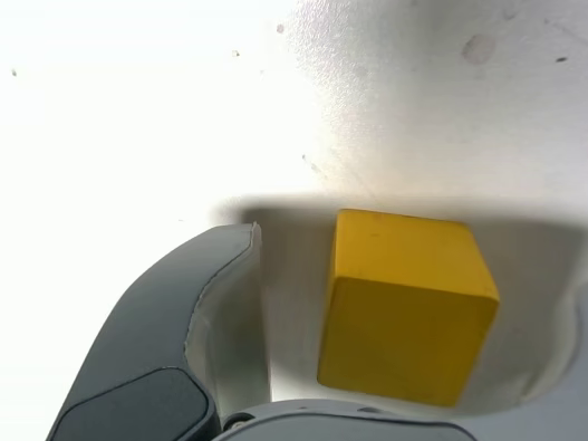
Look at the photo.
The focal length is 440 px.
Verify: width of the yellow cube at (413, 298) > 1 inch? -> yes
Checking: how far is the yellow cube at (413, 298) from my camera right now? Answer in a sentence. -> The range from the camera to the yellow cube at (413, 298) is 4 inches.
